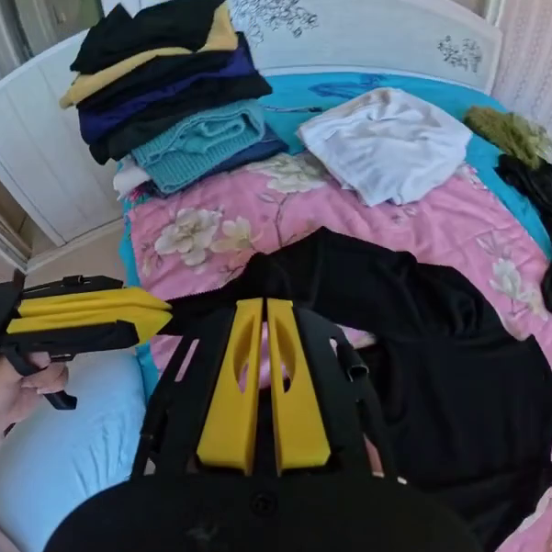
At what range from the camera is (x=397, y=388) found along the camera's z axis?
282 mm

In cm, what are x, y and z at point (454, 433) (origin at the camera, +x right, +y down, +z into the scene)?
(24.9, 20.8, 25.9)

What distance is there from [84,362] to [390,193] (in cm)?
59.5

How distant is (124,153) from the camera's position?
0.39 metres

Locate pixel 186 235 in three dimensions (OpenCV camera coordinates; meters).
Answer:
(-0.153, -0.071, 0.424)

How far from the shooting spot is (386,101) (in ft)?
1.56

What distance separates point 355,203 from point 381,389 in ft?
1.10

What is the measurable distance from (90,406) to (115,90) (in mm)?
503

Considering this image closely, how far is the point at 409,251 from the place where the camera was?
16.37 inches

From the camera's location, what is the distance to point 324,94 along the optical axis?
762 millimetres

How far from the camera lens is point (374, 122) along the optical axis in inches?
18.32

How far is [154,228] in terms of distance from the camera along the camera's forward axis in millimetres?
448

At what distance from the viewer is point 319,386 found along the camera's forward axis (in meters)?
0.07

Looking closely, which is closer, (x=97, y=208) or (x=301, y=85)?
(x=301, y=85)

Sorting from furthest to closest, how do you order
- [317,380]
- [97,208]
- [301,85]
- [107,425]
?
1. [97,208]
2. [301,85]
3. [107,425]
4. [317,380]

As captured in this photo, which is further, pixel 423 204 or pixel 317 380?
pixel 423 204

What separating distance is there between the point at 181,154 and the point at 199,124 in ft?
0.23

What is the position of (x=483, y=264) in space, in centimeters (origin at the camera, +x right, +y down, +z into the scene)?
(40.3, -3.1, 40.6)

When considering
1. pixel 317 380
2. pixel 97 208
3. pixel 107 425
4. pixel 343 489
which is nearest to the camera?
pixel 343 489

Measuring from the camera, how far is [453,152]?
0.44 meters

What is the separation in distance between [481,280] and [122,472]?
0.69 m

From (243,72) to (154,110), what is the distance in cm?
16.9
